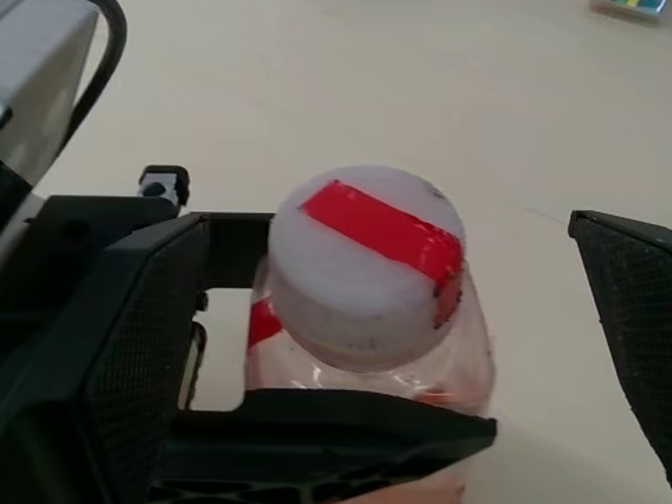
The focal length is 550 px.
How broad is the cap? Around 3.3 cm
How long does the red strip at pixel <404, 238> measure from end to end? Around 2.9 cm
